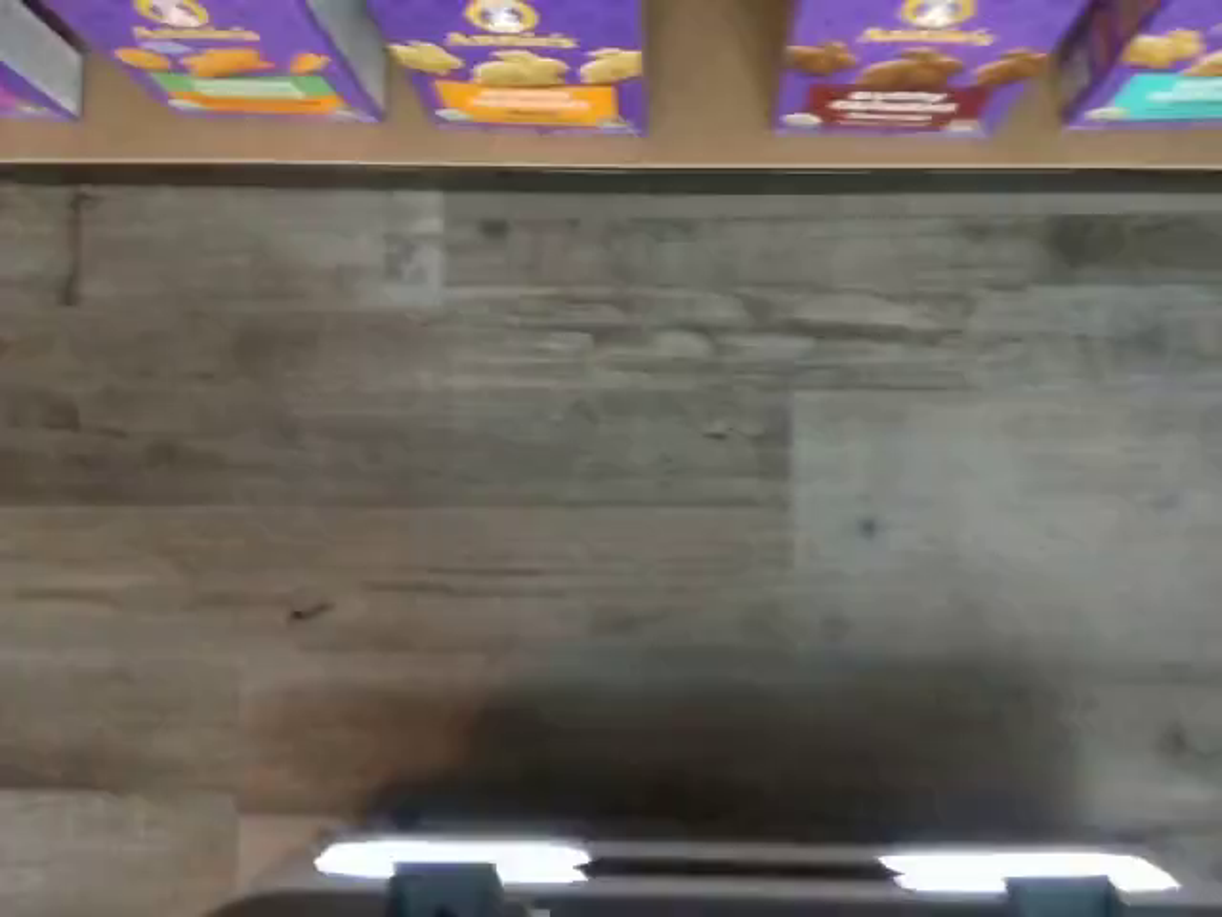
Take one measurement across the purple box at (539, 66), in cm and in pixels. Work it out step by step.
Real size ≈ 13.6 cm
Edge pixels: (403, 66), (642, 66)
Size in pixels = 642 - 403 = 239 px
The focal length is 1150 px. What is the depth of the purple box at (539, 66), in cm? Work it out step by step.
Distance = focal length * real size / size in pixels = 1150 * 13.6 / 239 = 65.4 cm
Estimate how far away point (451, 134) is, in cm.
75.7
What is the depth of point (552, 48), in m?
0.621
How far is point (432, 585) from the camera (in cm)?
80.8
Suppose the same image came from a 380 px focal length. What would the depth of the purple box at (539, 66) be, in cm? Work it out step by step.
Distance = focal length * real size / size in pixels = 380 * 13.6 / 239 = 21.6 cm
